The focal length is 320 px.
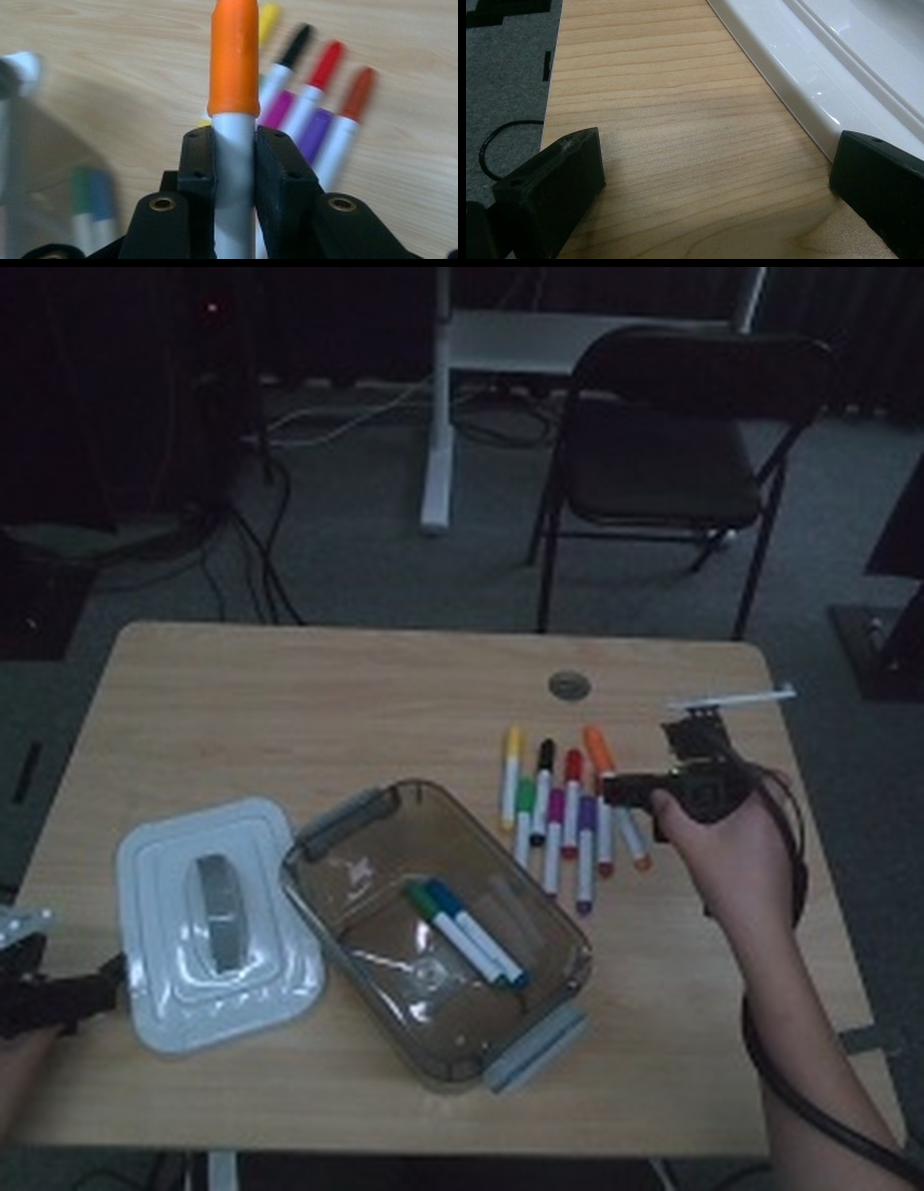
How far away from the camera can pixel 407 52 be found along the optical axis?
263 millimetres

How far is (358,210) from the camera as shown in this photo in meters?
0.073

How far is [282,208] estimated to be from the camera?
7.8 centimetres

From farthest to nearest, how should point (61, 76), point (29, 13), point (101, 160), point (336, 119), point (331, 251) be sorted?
point (29, 13) → point (61, 76) → point (101, 160) → point (336, 119) → point (331, 251)

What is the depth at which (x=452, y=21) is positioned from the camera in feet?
0.865

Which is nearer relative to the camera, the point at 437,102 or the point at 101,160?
the point at 437,102

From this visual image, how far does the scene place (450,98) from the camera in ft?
0.791

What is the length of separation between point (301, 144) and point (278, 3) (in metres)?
0.150

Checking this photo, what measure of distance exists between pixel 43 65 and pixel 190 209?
370 mm

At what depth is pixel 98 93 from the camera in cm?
32.7

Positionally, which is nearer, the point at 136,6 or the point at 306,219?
the point at 306,219

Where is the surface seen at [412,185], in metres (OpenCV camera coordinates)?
(0.123, 0.038, 0.224)

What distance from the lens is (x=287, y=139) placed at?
0.098 metres

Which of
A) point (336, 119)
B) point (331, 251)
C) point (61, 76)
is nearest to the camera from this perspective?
point (331, 251)

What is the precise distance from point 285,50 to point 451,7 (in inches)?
5.09

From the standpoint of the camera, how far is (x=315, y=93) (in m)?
0.252

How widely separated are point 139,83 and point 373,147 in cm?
21.7

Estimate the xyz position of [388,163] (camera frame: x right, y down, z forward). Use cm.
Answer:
(11.1, 2.4, 23.3)

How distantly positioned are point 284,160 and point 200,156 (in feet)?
0.074

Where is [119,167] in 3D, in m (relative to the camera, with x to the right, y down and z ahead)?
(-0.101, 0.035, 0.285)

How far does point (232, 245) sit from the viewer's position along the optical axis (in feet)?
0.303

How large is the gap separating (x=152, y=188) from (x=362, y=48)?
209mm

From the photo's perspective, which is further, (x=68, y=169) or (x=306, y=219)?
(x=68, y=169)
